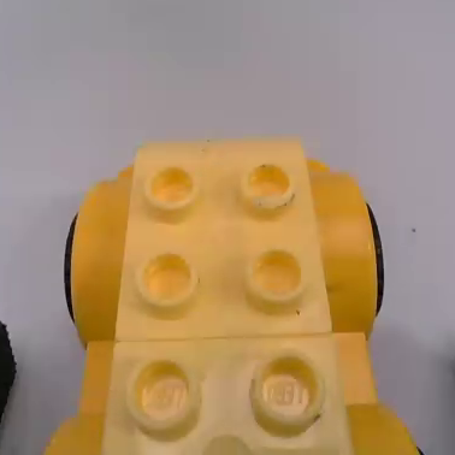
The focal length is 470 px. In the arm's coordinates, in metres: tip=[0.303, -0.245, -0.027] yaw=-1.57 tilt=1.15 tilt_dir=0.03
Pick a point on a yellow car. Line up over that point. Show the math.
Yellow car: at (224, 238)
Where the gripper would land: (236, 342)
Offset right in the image ≈ 0.000 m
Offset up in the image ≈ 0.006 m
Image right, in the arm's axes = (cos(yaw), sin(yaw)) = (cos(-1.57), sin(-1.57)) = (0.001, -1.000)
Image up, in the arm's axes = (-sin(yaw), cos(yaw)) = (1.000, 0.001)
Move = offset right × image right + offset up × image up = 0.000 × (0.001, -1.000) + 0.006 × (1.000, 0.001) = (0.006, 0.000) m
Goal = tip + move = (0.303, -0.245) + (0.006, 0.000) = (0.309, -0.245) m
Distance to move = √(0.006² + 0.000²) = 0.006 m
Lined up to begin with (within 0.02 m)? 0.006 < 0.02, so yes
